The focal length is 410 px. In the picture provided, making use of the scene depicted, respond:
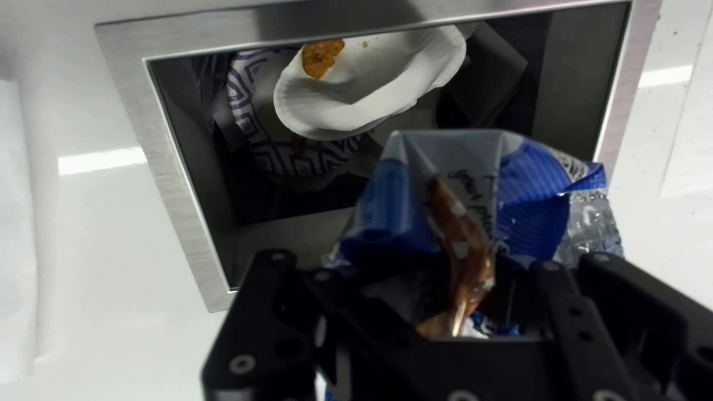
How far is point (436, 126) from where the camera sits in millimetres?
471

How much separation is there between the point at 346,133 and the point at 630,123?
0.749ft

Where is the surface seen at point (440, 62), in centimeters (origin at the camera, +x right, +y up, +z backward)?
(7.1, 12.1, -35.4)

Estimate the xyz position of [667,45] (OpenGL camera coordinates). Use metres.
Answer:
(0.178, 0.090, -0.236)

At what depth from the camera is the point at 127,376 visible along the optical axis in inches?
12.15

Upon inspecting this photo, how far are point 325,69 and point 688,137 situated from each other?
0.28m

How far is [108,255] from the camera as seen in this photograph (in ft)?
0.82

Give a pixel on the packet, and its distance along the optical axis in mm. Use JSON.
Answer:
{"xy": [531, 223], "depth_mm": 143}

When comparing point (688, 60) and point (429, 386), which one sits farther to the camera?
point (688, 60)

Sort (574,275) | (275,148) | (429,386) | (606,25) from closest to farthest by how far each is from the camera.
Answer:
(429,386) → (574,275) → (606,25) → (275,148)

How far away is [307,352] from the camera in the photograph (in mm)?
93

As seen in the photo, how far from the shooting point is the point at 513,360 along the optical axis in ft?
0.29

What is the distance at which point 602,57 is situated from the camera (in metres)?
0.24

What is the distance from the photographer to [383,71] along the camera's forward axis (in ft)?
1.17

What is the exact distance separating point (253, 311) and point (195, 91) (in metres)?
0.20

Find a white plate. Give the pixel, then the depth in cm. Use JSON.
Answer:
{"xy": [384, 105], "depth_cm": 35.7}

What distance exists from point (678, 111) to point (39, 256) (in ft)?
1.33

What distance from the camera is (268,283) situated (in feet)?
0.37

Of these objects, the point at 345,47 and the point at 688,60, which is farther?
the point at 345,47
